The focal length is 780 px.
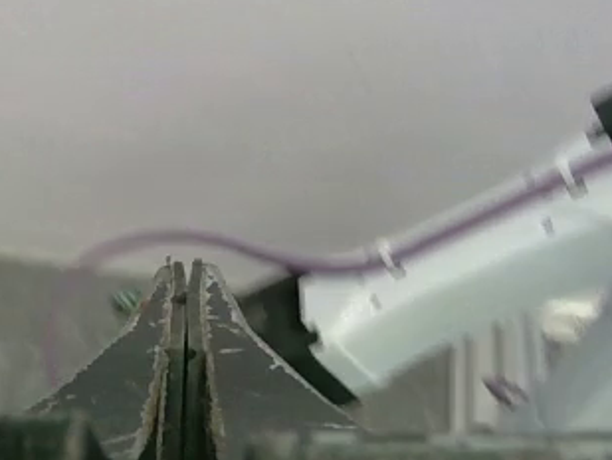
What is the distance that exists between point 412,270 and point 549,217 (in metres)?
0.071

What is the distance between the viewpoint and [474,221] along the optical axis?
412 millimetres

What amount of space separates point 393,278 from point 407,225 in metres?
0.433

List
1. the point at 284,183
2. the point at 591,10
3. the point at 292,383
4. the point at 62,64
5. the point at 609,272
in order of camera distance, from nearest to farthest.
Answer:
1. the point at 292,383
2. the point at 609,272
3. the point at 591,10
4. the point at 62,64
5. the point at 284,183

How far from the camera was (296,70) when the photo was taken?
73.5 centimetres

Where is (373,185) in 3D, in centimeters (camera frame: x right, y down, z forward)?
(6.7, -4.7, 81.7)

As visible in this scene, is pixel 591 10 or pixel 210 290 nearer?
pixel 210 290

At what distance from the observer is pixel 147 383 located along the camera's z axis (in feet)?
0.292

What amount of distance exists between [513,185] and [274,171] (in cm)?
43.2

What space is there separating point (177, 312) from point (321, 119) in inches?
26.14

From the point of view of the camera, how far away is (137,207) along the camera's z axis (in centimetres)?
88.1

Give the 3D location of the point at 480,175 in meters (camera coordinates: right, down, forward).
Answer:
(0.169, -0.055, 0.792)

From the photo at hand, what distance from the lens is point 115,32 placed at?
2.398ft

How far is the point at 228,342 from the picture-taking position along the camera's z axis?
10.6cm

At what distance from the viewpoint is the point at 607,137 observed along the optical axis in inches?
15.68

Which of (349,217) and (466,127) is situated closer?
(466,127)

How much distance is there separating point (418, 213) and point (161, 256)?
0.988 feet

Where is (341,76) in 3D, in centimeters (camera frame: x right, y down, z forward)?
(3.2, -14.4, 73.3)

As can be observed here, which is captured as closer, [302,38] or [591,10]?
[591,10]

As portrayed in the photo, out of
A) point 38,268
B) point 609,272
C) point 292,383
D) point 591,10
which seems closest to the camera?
point 292,383

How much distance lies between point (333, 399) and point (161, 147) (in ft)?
1.488

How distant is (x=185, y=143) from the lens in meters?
0.811

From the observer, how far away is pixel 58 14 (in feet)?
2.377
